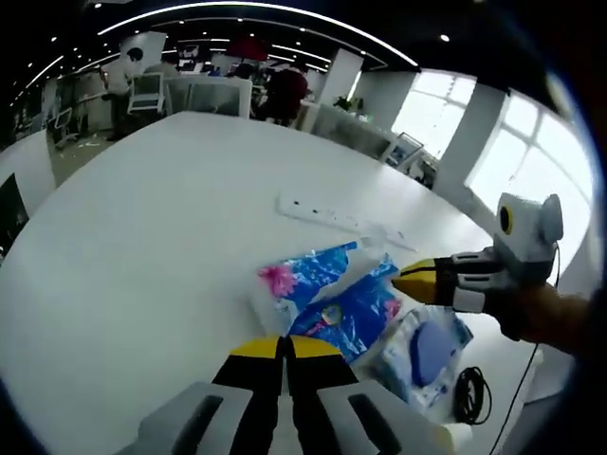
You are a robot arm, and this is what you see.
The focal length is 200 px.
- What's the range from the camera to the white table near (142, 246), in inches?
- around 7.6 in
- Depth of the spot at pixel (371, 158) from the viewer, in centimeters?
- around 68.0 cm
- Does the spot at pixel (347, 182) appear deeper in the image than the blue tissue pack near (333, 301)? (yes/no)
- yes
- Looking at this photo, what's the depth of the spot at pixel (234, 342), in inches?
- around 6.3 in
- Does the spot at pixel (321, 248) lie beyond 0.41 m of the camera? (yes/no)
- no
